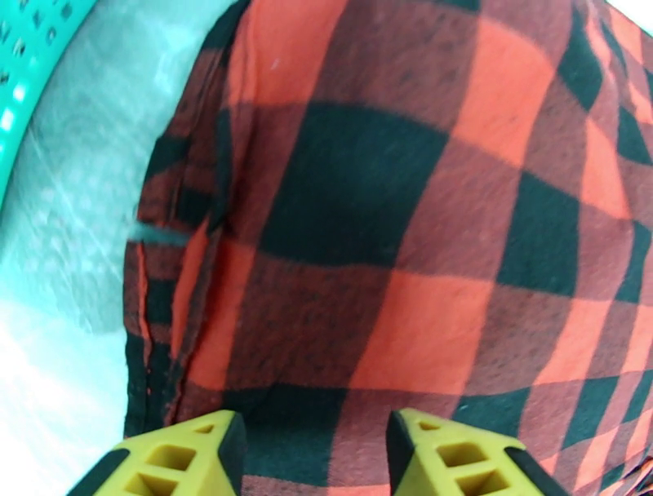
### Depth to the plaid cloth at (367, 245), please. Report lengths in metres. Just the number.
0.101

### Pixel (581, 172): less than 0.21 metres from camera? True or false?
true

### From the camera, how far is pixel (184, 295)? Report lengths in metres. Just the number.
0.095

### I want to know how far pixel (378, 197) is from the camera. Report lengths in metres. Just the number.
0.100

